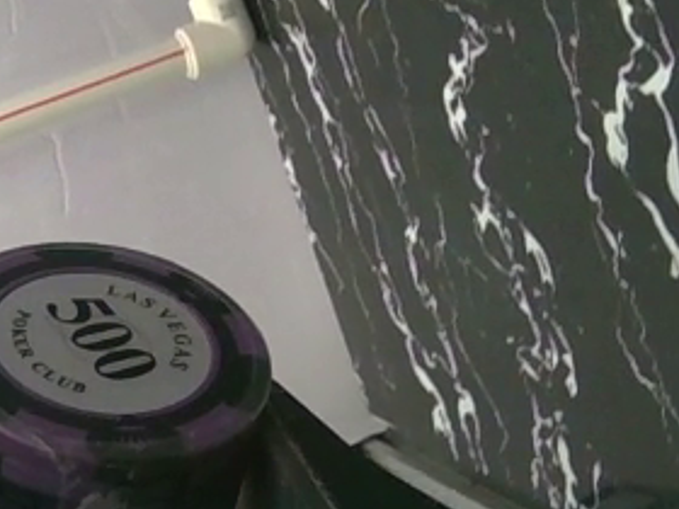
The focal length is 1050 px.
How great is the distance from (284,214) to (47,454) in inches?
25.81

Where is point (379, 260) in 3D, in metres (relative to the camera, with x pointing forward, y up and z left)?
(0.643, -0.004, -0.020)

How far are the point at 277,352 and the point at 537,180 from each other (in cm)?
34.5

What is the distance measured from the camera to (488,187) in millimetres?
495

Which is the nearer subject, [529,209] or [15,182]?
[529,209]

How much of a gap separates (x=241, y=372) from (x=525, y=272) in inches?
15.10

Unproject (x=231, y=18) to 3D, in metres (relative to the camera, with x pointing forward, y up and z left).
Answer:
(0.668, 0.149, 0.069)

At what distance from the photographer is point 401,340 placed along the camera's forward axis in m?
0.657

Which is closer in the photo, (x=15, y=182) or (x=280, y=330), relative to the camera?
(x=15, y=182)

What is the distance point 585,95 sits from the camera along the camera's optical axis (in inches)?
16.14

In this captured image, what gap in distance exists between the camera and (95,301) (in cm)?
12.5

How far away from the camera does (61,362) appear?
0.115 meters

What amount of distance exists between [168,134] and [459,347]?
0.868 ft

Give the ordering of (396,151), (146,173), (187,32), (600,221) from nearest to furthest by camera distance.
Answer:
(600,221), (396,151), (187,32), (146,173)

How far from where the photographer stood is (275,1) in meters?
0.637

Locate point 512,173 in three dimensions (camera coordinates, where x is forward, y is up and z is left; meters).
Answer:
(0.475, 0.034, -0.070)

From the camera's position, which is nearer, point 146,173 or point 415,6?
point 415,6

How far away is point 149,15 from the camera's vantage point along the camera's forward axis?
721 millimetres

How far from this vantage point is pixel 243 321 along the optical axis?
13.0 centimetres

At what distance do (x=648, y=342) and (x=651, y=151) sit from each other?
8.3cm

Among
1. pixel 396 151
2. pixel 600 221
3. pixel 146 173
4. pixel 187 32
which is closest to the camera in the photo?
pixel 600 221

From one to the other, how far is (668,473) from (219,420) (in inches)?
14.70

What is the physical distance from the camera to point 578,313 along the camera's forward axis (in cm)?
47.0
